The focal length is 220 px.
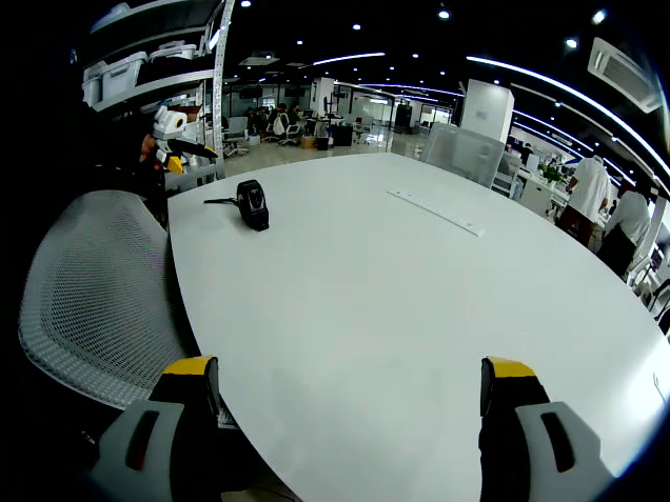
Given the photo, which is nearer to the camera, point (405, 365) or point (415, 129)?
point (405, 365)

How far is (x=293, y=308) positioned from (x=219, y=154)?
1.135m

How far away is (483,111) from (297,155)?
4.251 meters

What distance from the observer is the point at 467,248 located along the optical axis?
0.430 meters

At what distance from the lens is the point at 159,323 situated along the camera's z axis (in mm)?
210

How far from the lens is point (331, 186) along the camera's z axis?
2.154 ft

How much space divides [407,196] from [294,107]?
584.1cm

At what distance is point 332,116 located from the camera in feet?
15.898

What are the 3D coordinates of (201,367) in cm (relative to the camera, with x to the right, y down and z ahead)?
(-6.6, 5.6, 8.4)

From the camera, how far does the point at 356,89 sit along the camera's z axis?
534.3 cm

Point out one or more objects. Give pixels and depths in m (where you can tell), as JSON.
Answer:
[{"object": "tape measure", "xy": [252, 203], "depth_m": 0.405}, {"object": "grey mesh chair", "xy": [87, 303]}]

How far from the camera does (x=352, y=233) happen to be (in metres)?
0.443

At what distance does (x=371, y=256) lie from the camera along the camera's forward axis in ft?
1.266

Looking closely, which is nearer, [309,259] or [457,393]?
[457,393]

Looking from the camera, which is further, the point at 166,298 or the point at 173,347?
the point at 166,298

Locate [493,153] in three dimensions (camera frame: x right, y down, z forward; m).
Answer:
(0.814, -0.517, 0.864)

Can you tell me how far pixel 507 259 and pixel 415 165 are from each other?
2.496ft

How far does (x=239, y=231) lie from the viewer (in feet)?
1.413
